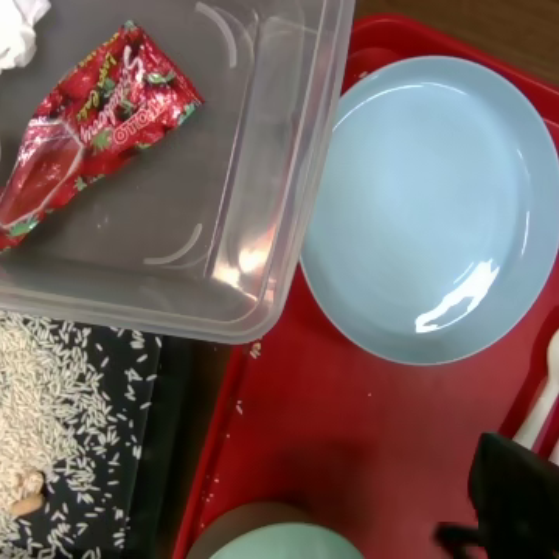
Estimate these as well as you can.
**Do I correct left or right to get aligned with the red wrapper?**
Left.

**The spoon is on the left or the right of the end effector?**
Right.

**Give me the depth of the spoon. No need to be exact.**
35 cm.

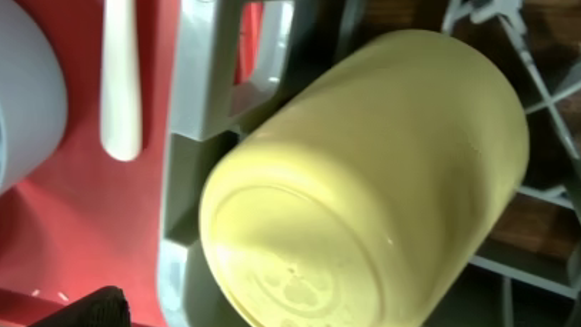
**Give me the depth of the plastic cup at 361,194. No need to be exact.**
9 cm.

